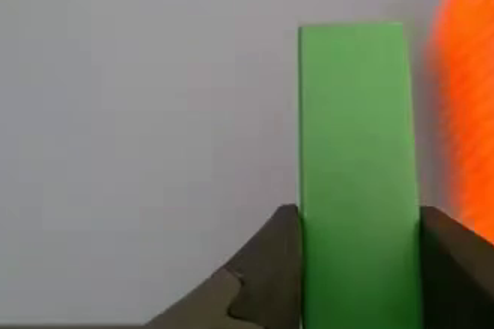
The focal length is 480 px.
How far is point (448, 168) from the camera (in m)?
0.22
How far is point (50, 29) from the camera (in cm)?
21.0
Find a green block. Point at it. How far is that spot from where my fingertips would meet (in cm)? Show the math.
Where the fingertips would meet: at (356, 224), depth ~ 10.9 cm
Green block: at (358, 157), depth ~ 9.6 cm
Forward = object depth - fingertip depth = 9.6 - 10.9 = -1.3 cm
Right of the fingertips ~ -0.1 cm
Down from the fingertips ~ -1.5 cm
Straight-line distance = sqrt(forward**2 + right**2 + down**2) = sqrt((-1.3)**2 + (-0.1)**2 + (-1.5)**2) = 2.0 cm
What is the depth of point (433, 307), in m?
0.09
